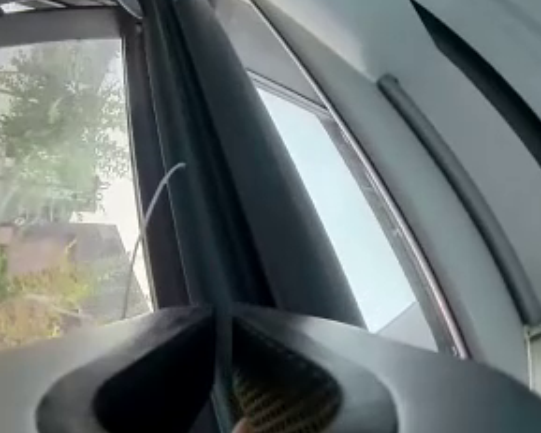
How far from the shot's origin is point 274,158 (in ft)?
0.628

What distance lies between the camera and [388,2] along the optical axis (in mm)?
517

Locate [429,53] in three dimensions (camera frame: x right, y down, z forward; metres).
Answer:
(0.470, -0.439, 0.698)

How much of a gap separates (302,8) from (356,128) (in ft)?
1.286

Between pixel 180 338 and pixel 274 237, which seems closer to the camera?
pixel 180 338

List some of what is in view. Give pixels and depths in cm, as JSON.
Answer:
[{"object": "bar", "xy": [186, 175], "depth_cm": 17.2}]

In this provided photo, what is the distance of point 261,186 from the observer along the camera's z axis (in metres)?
0.179

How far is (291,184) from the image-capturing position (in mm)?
185

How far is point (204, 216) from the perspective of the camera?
164 millimetres

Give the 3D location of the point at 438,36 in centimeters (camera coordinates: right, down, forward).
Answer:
(60.0, -57.9, 80.9)

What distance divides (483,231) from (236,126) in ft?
2.198

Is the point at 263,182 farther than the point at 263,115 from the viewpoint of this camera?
No

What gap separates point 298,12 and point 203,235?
52.4 centimetres

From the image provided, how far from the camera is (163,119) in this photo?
0.192 meters

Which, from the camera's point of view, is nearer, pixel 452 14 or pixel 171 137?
pixel 171 137

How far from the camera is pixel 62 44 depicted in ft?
0.992

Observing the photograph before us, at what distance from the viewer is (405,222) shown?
0.221 m

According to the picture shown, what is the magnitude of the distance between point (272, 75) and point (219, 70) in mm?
449
